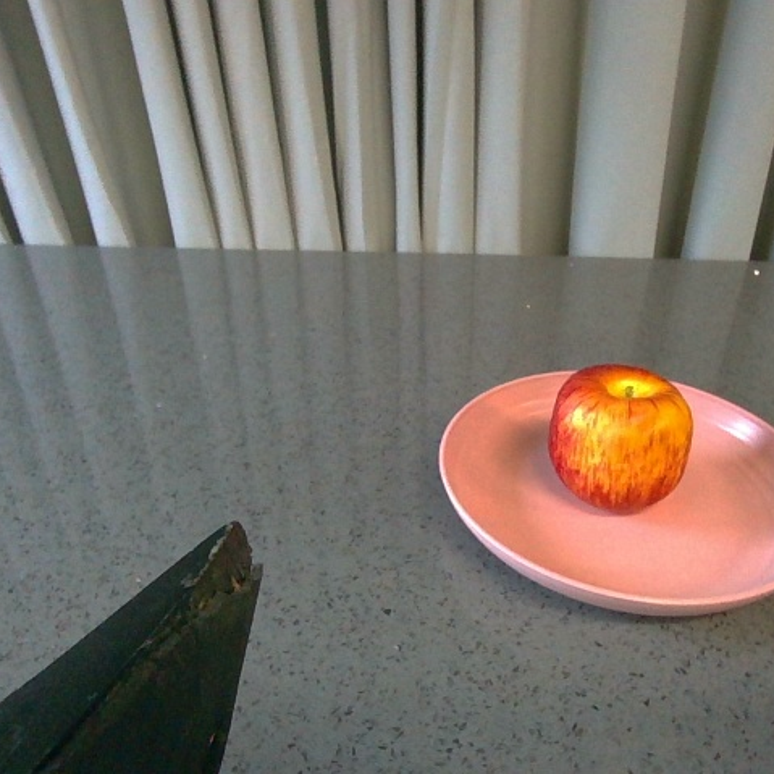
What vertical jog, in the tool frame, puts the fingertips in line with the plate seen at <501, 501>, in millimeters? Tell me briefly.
It's 149 millimeters down in the gripper's frame.
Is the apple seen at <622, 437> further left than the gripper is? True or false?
false
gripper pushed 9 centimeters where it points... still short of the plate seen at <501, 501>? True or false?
true
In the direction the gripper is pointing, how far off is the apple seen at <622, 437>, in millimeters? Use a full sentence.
Along the gripper's pointing direction, the apple seen at <622, 437> lies ahead of the fingertips by 173 millimeters.
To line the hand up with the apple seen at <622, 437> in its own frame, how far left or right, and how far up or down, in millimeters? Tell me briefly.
It's 71 millimeters right and 98 millimeters down.
